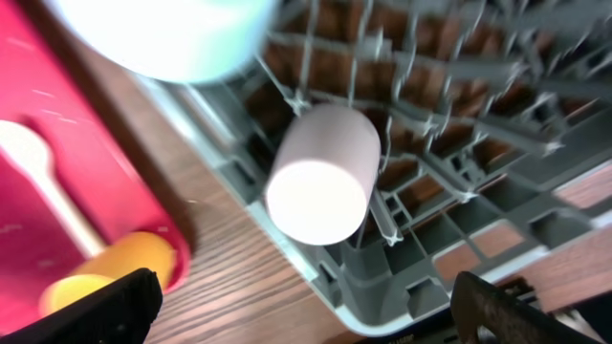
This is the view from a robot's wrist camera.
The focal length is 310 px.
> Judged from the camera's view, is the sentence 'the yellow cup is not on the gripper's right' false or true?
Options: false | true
true
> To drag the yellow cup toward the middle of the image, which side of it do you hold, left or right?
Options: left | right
right
